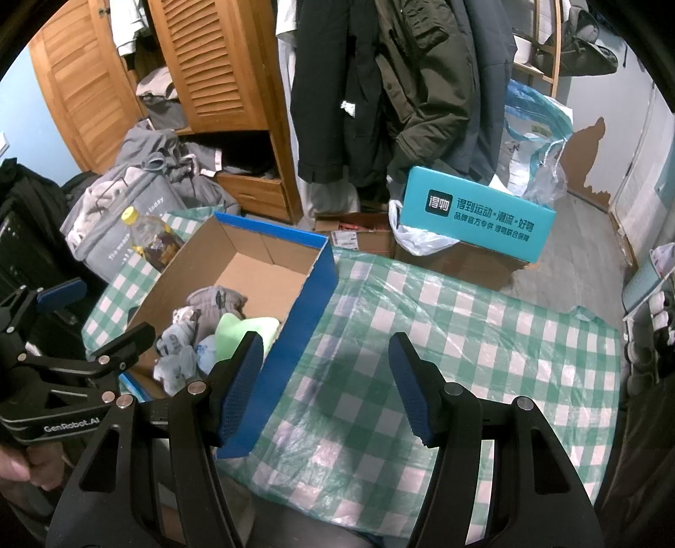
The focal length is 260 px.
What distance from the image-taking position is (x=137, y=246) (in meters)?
0.363

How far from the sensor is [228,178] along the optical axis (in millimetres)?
953

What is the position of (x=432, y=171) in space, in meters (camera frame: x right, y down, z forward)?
(0.208, -0.199, 0.455)

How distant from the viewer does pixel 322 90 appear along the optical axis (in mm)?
466

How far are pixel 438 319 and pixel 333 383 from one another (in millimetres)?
185

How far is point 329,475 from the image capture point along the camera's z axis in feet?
0.839

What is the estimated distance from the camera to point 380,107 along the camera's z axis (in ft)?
1.562

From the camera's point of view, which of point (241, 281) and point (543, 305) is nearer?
point (241, 281)

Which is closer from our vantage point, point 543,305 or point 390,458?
point 390,458

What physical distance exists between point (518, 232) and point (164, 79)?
1.282m

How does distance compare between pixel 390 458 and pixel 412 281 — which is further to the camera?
pixel 412 281

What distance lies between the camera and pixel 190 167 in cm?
90.9

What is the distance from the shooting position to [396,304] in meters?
0.387

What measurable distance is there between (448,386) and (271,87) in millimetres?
807

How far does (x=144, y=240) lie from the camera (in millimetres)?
361

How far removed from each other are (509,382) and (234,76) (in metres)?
0.945

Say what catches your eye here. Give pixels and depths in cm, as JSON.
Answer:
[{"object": "checked tablecloth", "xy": [485, 337], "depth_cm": 34.2}]

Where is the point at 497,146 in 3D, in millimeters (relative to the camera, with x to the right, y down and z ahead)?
(323, -239, 373)
